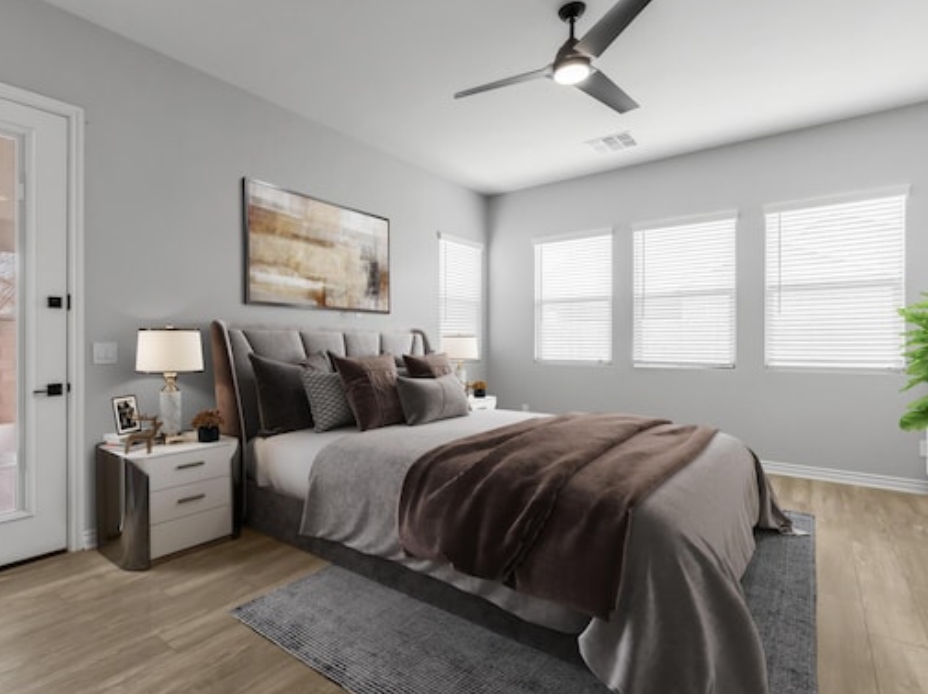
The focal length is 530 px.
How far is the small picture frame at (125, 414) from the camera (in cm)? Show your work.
Edges: (123, 395), (130, 433)
Real span ≈ 21.5 cm
Apparent span = sqrt((130 - 123)^2 + (433 - 395)^2) = 39 px
Distance = focal length * real span / apparent span = 530 * 21.5 / 39 = 292.2 cm
